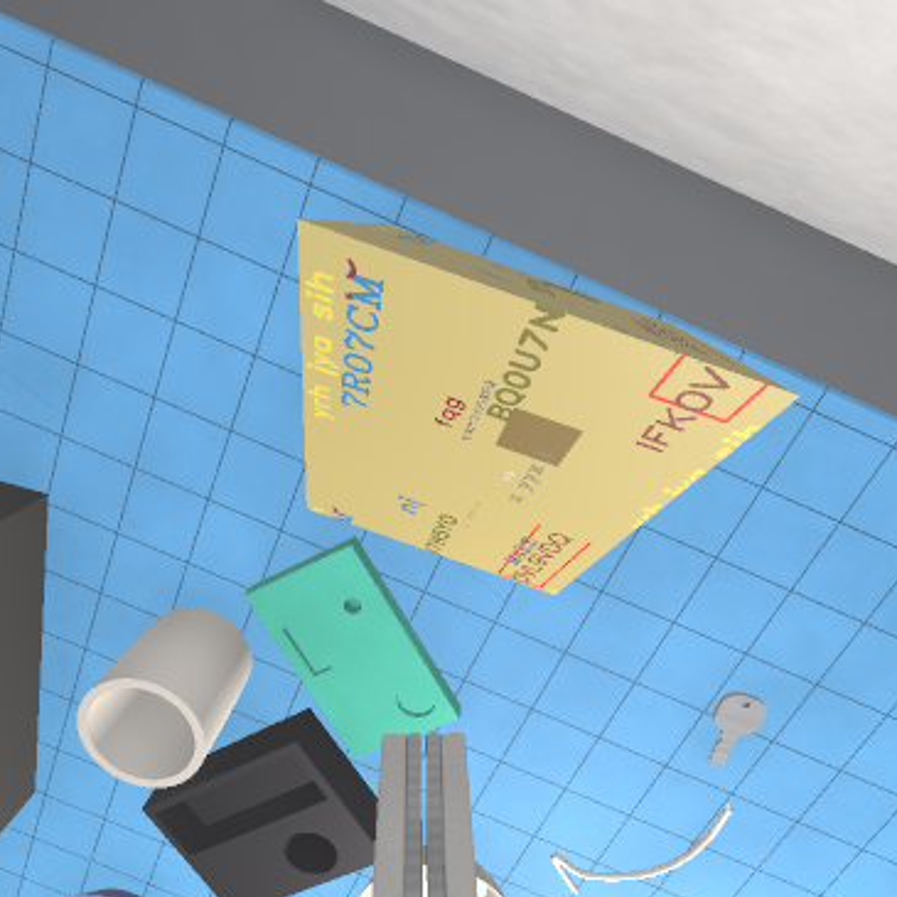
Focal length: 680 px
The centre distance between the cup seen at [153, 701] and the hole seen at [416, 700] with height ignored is 0.124 meters.
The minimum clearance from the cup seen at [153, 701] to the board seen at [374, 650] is 0.020 meters.
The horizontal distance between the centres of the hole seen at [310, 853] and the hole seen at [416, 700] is 0.112 meters.
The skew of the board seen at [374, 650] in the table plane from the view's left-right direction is 61 degrees.
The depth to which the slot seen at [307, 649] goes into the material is 0.004 meters.
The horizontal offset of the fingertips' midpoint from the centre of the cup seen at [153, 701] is 0.204 meters.
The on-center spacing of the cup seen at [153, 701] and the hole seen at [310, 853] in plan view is 0.126 meters.
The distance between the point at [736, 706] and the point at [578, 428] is 0.224 meters.
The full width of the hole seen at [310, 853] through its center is 0.031 meters.
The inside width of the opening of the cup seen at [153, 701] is 0.053 meters.
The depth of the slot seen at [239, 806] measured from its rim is 0.021 meters.
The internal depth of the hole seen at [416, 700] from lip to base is 0.003 meters.
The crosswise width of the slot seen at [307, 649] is 0.012 meters.
